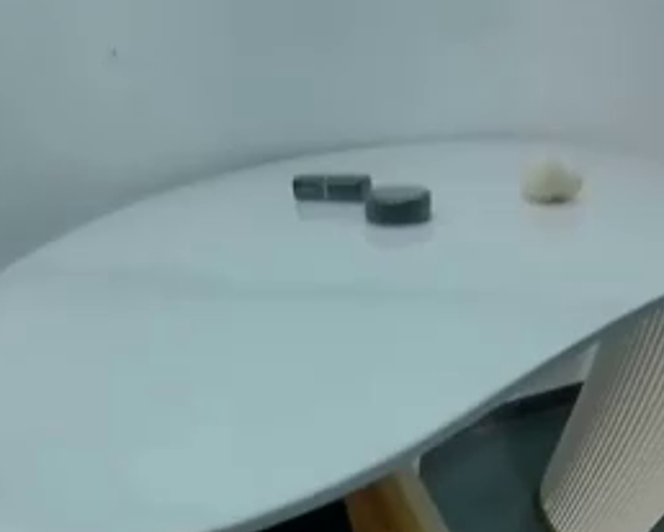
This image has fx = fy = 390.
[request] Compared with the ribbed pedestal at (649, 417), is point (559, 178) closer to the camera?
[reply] yes
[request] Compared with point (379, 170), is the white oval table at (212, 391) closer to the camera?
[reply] yes
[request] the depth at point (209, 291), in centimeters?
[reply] 22.5 centimeters
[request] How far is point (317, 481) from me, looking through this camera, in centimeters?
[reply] 9.9 centimeters
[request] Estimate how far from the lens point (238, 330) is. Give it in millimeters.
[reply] 181 millimeters
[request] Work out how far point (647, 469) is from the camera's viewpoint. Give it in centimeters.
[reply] 55.1 centimeters
